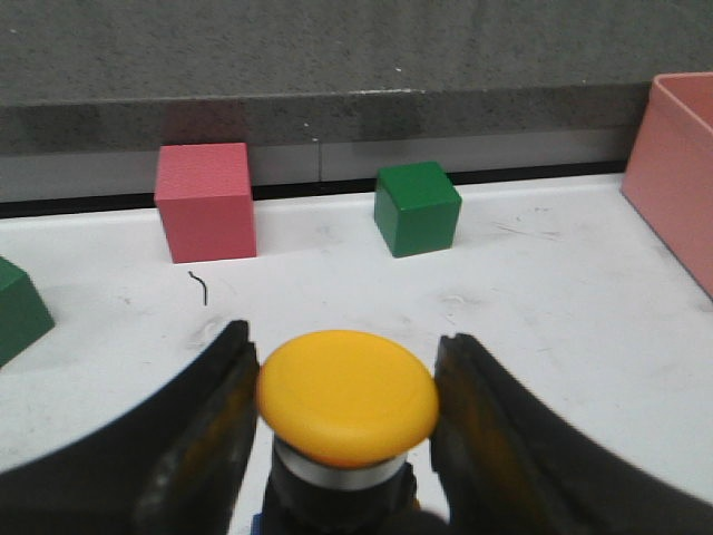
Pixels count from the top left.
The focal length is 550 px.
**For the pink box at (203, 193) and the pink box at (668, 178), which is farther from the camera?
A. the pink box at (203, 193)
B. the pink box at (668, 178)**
B.

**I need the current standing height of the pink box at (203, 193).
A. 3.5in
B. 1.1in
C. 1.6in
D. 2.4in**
D.

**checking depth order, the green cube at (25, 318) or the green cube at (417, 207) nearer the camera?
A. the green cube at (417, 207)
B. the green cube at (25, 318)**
B.

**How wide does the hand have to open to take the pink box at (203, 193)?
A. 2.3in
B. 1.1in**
A.

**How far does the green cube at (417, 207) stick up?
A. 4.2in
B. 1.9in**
B.

